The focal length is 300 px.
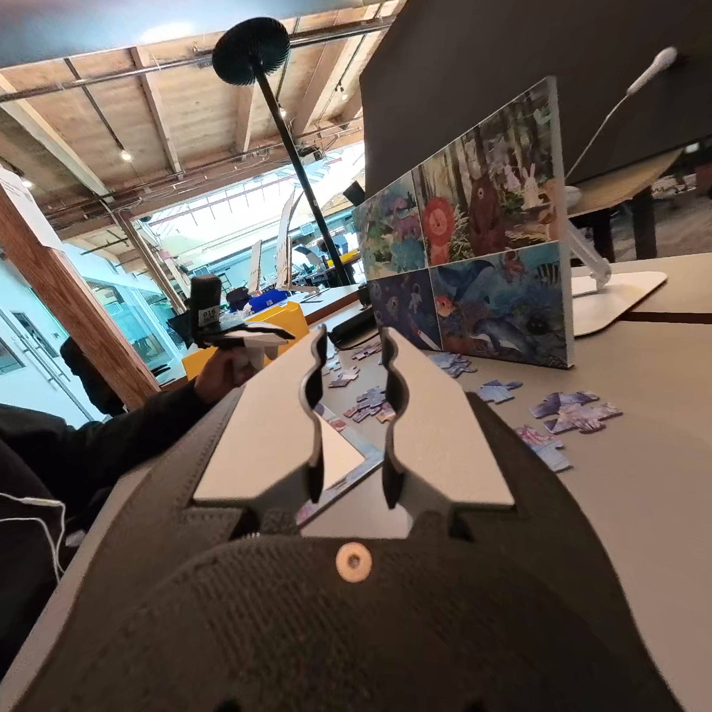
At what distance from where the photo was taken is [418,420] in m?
0.083

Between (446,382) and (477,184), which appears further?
(477,184)

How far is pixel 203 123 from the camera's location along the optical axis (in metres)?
4.626

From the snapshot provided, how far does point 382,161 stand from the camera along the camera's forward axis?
464 millimetres

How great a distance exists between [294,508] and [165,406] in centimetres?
50.7

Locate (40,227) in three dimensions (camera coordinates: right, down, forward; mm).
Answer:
(-1682, -683, 1593)

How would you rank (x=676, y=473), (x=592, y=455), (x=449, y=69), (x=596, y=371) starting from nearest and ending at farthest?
1. (x=676, y=473)
2. (x=592, y=455)
3. (x=596, y=371)
4. (x=449, y=69)

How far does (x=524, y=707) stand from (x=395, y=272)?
0.422 metres

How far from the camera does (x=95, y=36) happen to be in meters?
1.722

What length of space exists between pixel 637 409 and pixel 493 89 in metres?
0.307

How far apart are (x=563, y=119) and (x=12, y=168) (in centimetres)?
608.6

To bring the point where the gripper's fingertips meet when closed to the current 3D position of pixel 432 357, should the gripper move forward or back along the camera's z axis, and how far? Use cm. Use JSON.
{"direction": "forward", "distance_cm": 23.6}

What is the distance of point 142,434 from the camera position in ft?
1.550

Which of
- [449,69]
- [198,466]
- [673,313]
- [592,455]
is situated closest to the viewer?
[198,466]

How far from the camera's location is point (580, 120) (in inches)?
9.02

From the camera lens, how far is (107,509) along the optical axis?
382mm

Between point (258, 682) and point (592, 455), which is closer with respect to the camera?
point (258, 682)

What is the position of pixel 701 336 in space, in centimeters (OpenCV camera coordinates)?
(27.4, -1.5, 23.7)

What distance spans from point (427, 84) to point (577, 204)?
9.69 inches

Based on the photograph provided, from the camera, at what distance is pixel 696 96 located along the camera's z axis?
183mm

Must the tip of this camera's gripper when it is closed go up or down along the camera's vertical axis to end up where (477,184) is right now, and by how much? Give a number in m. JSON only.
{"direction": "up", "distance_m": 0.145}

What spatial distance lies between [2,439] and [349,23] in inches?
206.31

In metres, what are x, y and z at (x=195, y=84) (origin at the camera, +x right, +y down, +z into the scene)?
(-2.044, -3.466, 3.816)

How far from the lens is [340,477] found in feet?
0.844

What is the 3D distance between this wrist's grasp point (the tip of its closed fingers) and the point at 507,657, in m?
0.127

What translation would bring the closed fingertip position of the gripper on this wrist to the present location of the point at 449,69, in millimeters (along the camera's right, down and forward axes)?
(102, -298, 173)

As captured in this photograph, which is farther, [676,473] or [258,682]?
[676,473]
